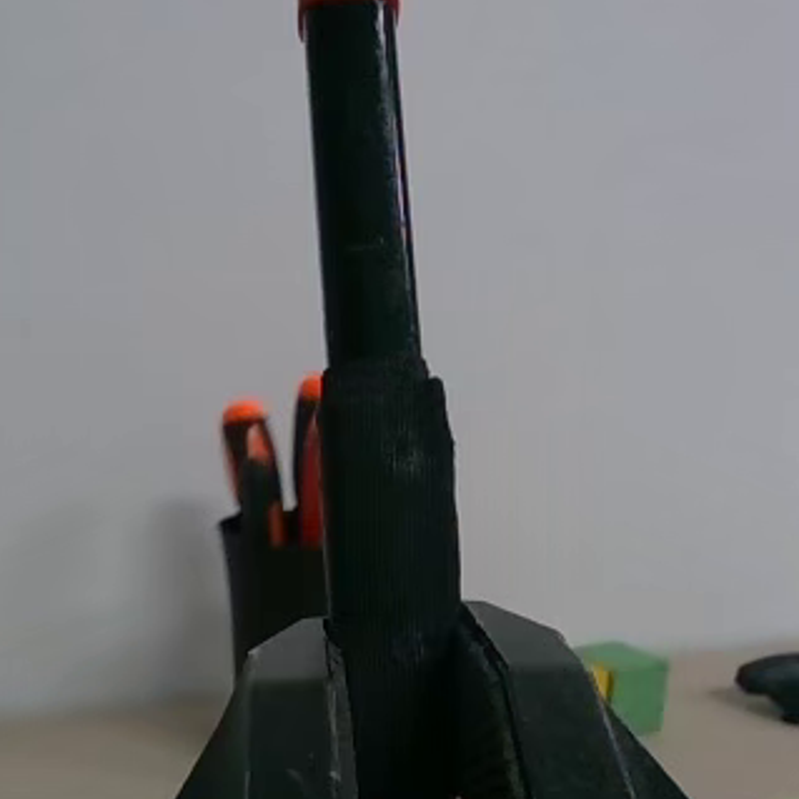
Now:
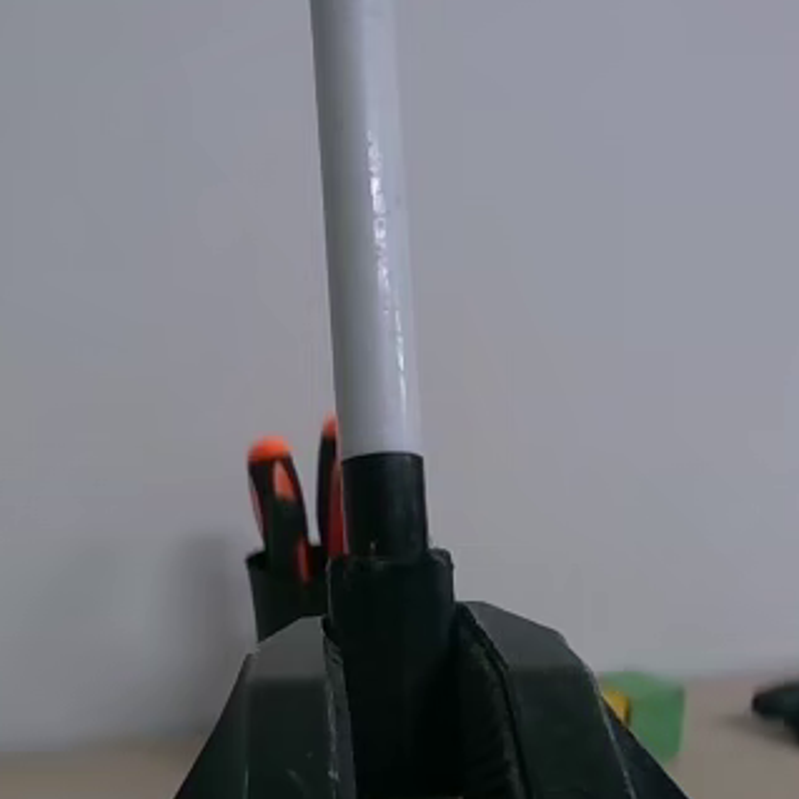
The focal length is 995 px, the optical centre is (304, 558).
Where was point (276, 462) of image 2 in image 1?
[251, 424]
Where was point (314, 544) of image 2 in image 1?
[288, 509]
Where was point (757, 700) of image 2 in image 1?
[741, 674]
